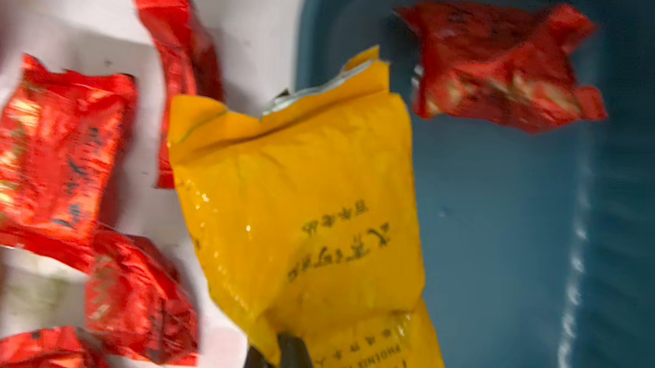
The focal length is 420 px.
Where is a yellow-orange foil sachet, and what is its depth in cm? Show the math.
Pixel: (301, 211)
Opposite edges: (226, 316), (423, 266)
Apparent span = sqrt((423 - 226)**2 + (316 - 266)**2) = 203 px
Real span ~ 4.5 cm
Distance from the camera = focal length * real span / apparent span = 420 * 4.5 / 203 = 9.3 cm
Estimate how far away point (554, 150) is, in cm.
21.4
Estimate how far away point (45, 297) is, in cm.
23.0
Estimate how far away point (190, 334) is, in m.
0.218
